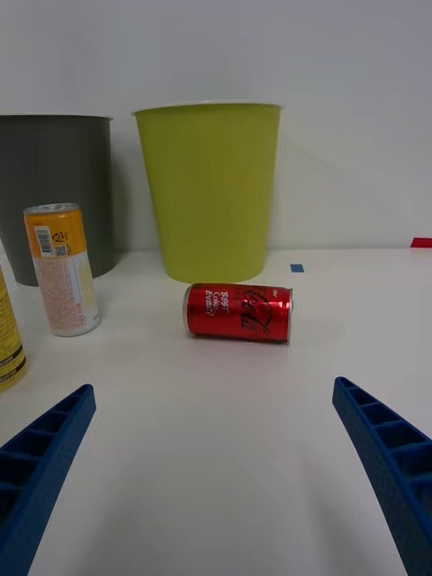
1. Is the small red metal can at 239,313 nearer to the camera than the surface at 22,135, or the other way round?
the small red metal can at 239,313
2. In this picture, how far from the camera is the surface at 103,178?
51.8 cm
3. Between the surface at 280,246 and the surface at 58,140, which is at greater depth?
the surface at 280,246
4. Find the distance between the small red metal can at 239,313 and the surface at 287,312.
4.4 cm
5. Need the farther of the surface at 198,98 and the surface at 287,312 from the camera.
the surface at 198,98
